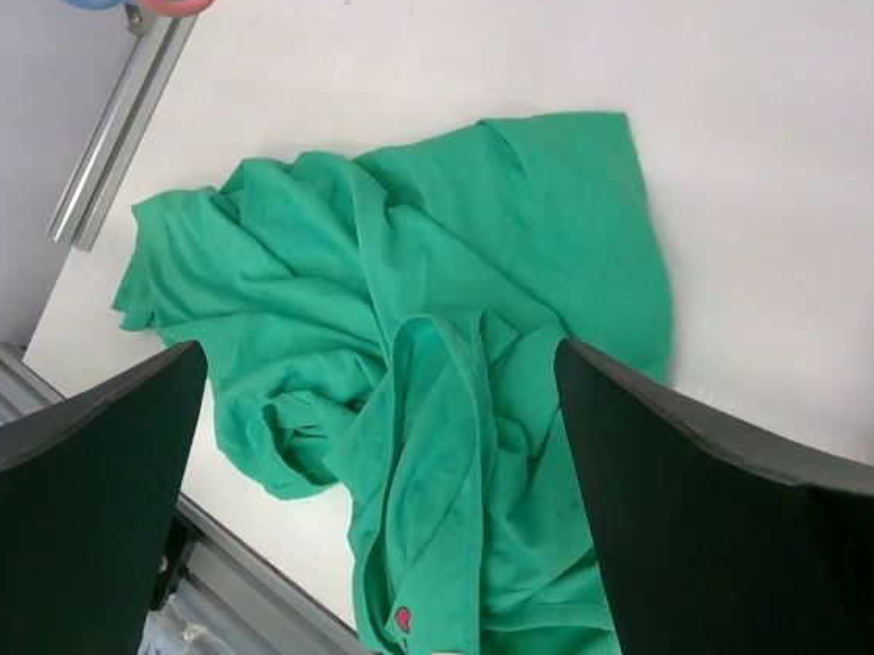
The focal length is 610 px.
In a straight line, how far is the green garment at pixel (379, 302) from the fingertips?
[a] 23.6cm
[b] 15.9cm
a
